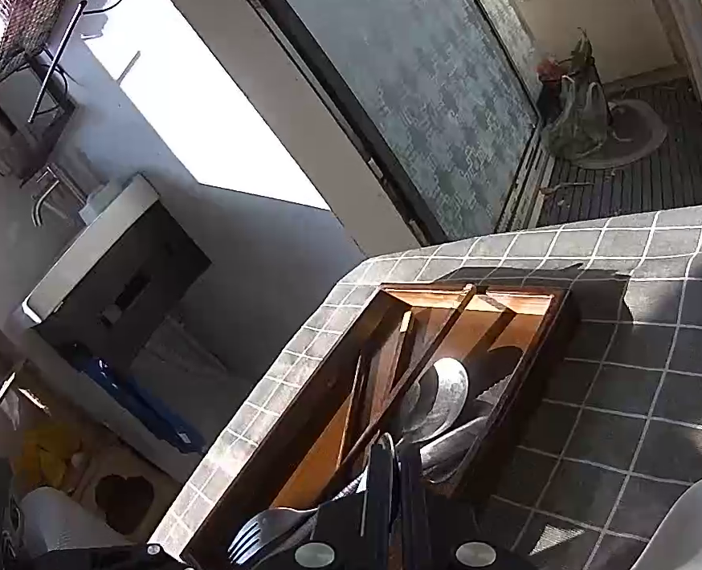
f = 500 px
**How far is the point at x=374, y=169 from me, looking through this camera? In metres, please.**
Maybe 0.949m.

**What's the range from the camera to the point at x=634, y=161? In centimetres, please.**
The depth is 132.8cm.

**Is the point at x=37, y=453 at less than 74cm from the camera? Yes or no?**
No

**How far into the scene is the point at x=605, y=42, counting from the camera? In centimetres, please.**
That's 161.0cm.

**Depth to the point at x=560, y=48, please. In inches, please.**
Roughly 67.8in from the viewpoint.

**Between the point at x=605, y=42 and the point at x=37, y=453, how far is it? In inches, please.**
Around 94.2in.

